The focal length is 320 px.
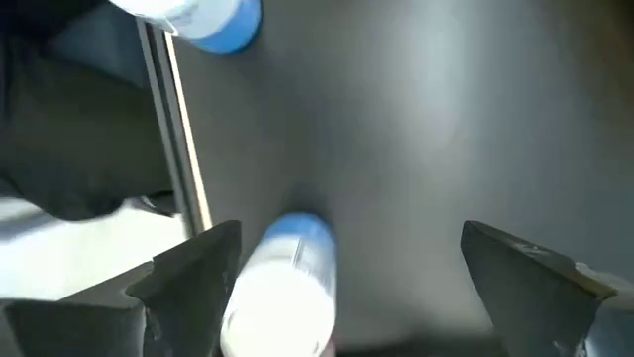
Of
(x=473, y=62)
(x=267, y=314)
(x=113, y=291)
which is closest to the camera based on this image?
(x=113, y=291)

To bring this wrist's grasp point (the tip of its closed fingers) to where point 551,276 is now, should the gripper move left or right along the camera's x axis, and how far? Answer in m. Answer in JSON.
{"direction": "right", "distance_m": 0.039}

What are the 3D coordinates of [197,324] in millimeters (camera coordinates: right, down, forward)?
(-30, 35, 76)

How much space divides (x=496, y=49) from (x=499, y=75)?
21 mm

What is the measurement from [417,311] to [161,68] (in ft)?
1.044

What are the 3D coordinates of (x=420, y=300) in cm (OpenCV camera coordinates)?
(9.3, 11.4, 30.2)

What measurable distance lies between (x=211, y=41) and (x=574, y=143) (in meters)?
0.296

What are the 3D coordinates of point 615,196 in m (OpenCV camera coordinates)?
(0.249, 0.015, 0.269)

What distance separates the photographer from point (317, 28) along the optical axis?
0.851ft

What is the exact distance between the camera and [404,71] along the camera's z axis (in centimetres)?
26.1

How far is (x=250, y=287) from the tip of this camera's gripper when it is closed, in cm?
9.5

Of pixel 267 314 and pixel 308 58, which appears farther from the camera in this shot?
pixel 308 58

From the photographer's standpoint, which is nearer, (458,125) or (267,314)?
(267,314)

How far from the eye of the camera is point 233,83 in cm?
27.4

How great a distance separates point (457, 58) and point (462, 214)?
131 millimetres

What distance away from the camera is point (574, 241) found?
27.9 centimetres

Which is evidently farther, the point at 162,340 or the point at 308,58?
the point at 308,58

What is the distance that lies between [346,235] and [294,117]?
0.115m

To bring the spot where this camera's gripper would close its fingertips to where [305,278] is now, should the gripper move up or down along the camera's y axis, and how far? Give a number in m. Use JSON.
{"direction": "down", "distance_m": 0.038}

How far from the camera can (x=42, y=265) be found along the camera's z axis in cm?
101.3

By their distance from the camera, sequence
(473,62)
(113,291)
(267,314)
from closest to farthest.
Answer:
(113,291) → (267,314) → (473,62)

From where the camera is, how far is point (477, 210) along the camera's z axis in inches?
11.01

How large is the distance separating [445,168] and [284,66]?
0.160m

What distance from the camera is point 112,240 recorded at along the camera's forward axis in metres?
1.002

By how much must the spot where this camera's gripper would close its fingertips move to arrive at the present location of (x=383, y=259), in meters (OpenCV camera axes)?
(0.047, 0.055, 0.186)

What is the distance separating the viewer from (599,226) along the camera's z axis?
27.5 cm

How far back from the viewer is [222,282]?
3.51 inches
